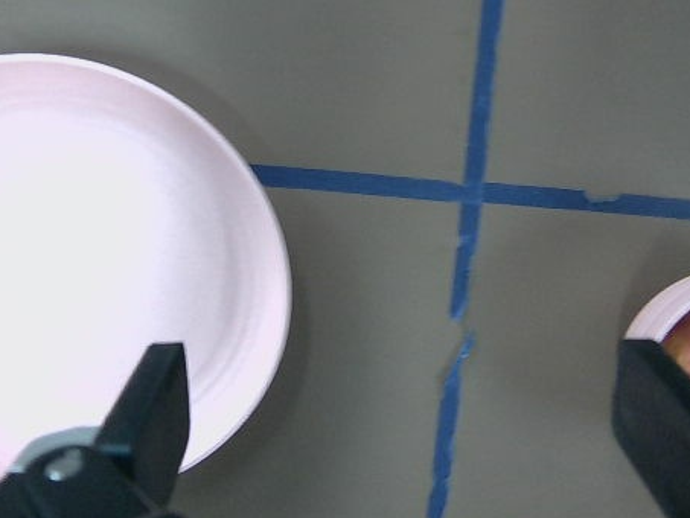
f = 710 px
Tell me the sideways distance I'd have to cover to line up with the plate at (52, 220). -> 14.7 cm to the left.
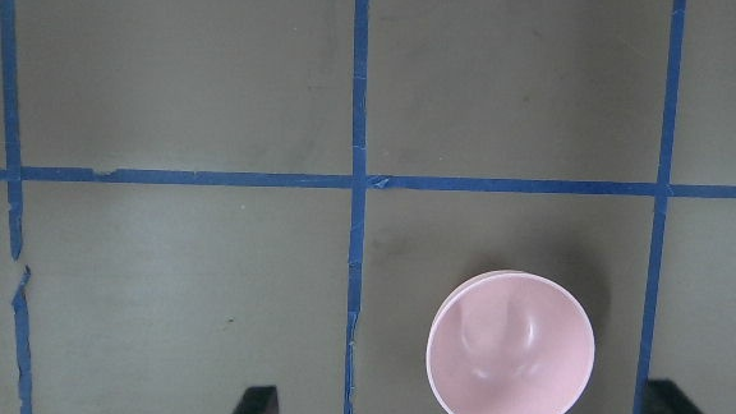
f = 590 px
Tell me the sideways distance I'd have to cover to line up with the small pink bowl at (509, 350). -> 6.2 cm to the right.
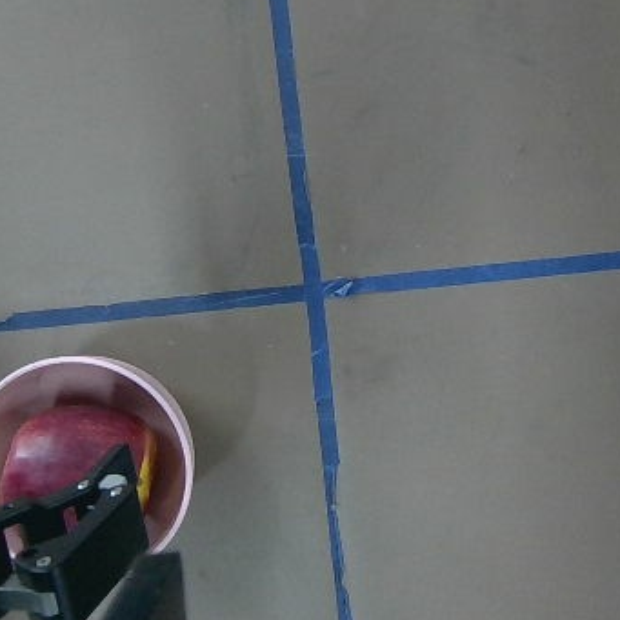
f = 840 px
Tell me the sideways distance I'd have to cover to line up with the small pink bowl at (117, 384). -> 15.3 cm to the left.
